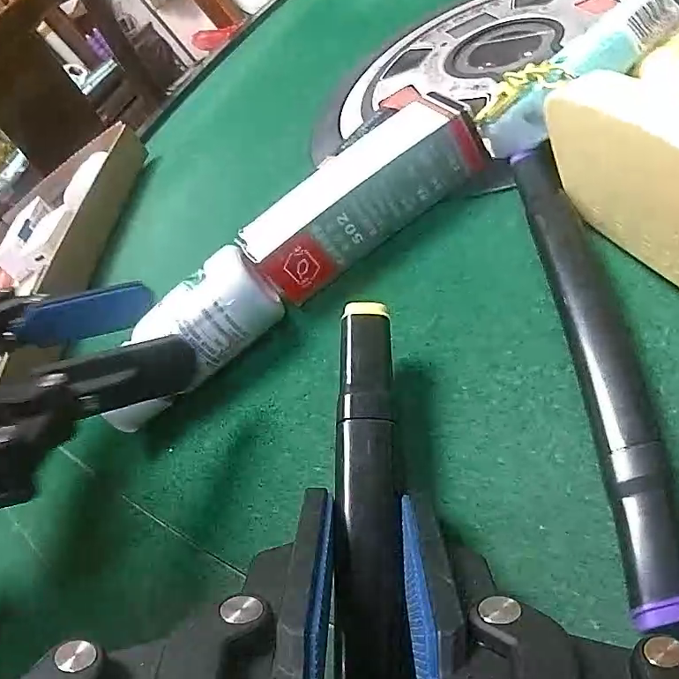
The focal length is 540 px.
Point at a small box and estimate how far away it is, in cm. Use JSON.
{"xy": [414, 160], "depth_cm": 17.7}
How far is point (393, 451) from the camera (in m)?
0.126
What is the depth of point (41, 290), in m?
0.297
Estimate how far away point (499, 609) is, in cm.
7.9
